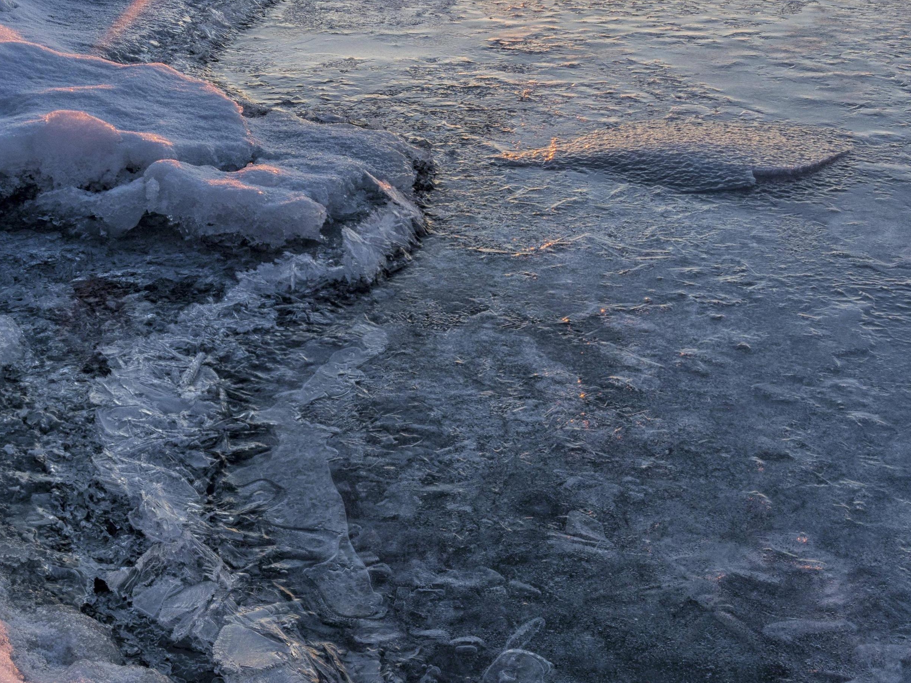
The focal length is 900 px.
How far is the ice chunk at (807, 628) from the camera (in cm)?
177.7
